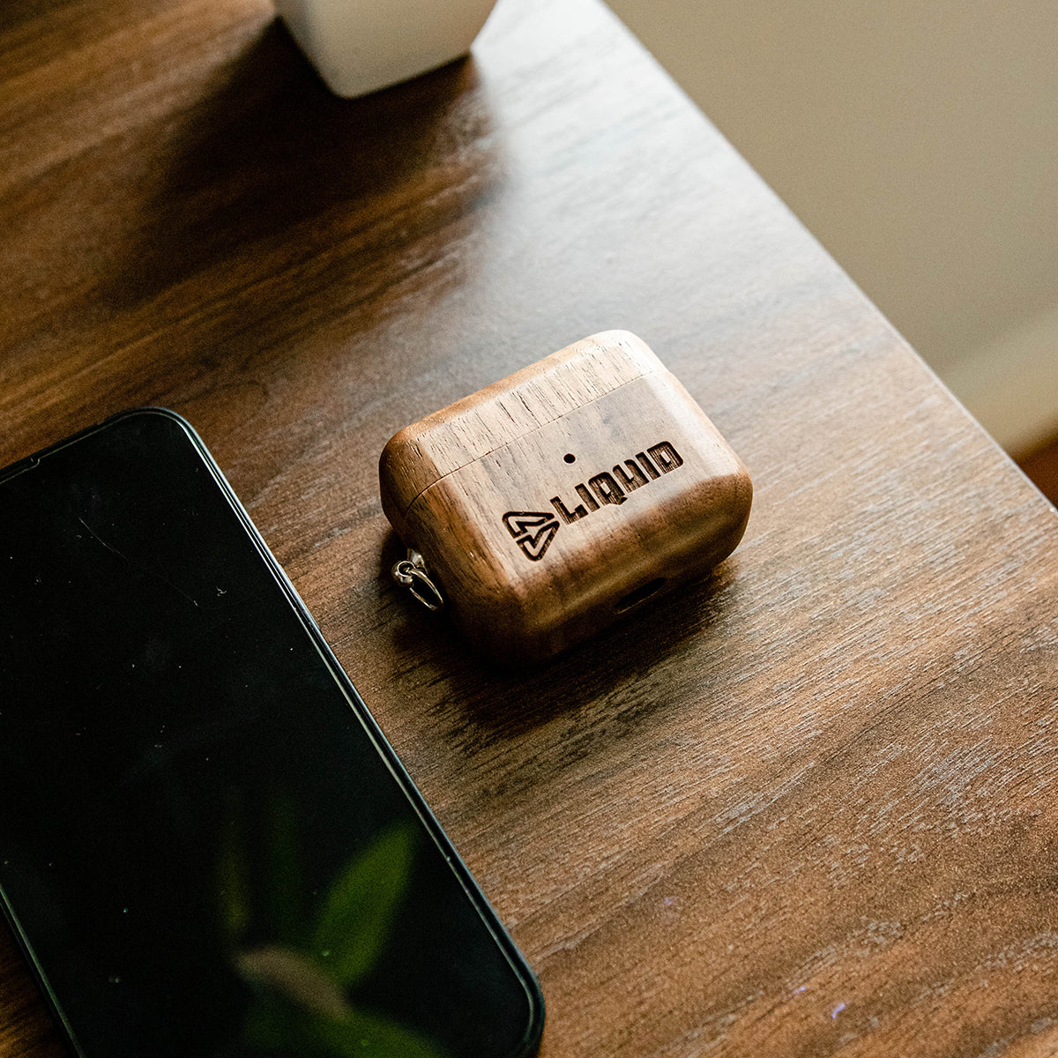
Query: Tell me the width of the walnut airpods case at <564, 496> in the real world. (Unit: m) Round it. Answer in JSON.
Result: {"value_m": 0.07}
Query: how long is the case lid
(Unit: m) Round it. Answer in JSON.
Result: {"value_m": 0.06}
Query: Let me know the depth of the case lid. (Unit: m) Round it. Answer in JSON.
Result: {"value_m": 0.30}
